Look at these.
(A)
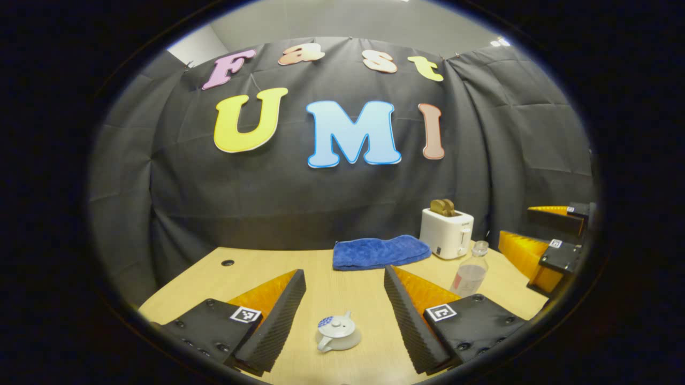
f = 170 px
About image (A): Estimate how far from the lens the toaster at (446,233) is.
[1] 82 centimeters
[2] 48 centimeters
[2] 48 centimeters

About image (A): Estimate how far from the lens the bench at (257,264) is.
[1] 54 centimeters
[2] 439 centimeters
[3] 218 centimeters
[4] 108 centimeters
[1] 54 centimeters

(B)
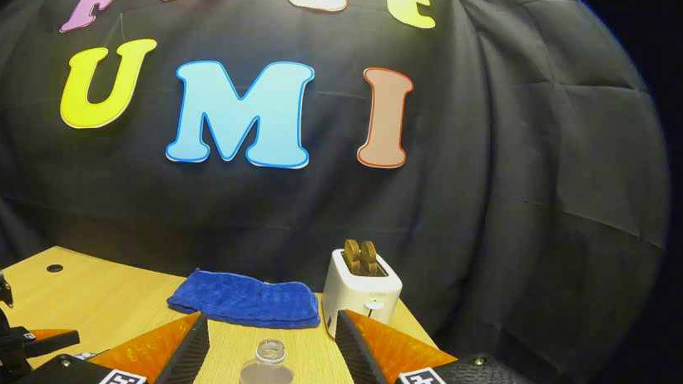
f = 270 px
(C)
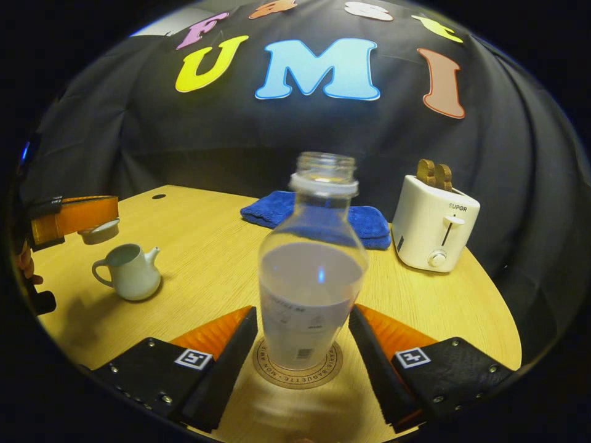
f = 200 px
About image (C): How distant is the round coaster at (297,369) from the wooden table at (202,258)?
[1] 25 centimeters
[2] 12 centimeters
[1] 25 centimeters

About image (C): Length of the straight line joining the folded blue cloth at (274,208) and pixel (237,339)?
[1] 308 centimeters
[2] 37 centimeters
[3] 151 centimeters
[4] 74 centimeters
[2] 37 centimeters

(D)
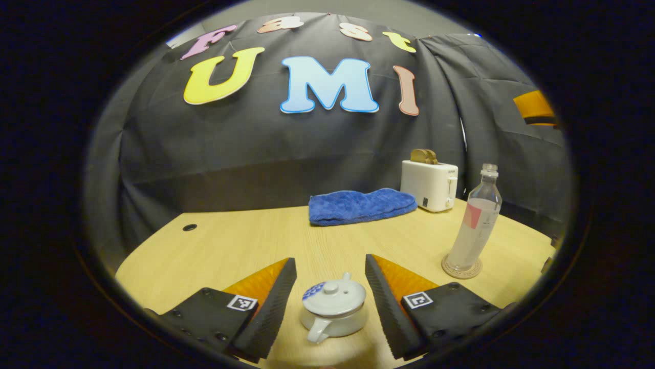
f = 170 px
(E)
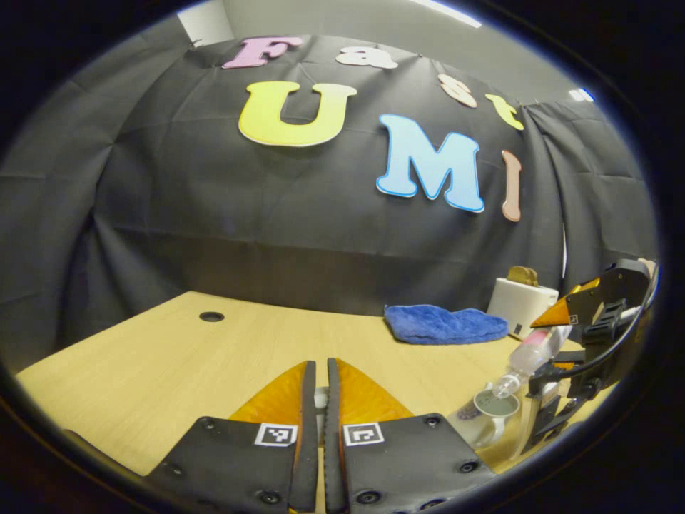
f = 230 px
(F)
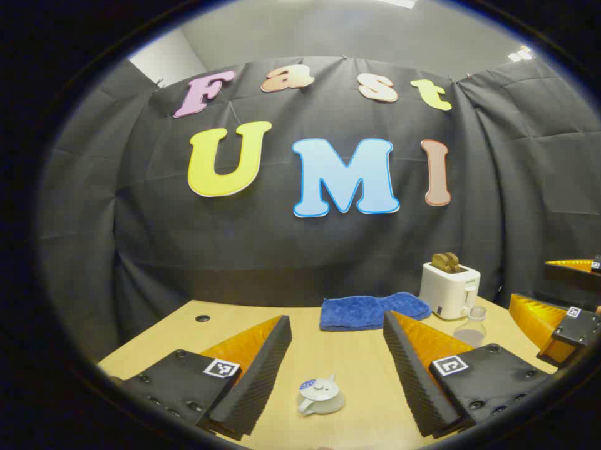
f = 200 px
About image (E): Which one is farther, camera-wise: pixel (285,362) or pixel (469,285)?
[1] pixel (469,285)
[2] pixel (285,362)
[1] pixel (469,285)

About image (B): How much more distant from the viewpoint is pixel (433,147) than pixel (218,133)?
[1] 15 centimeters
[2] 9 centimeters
[1] 15 centimeters

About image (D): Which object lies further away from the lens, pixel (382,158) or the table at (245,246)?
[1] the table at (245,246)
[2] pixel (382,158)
[2] pixel (382,158)

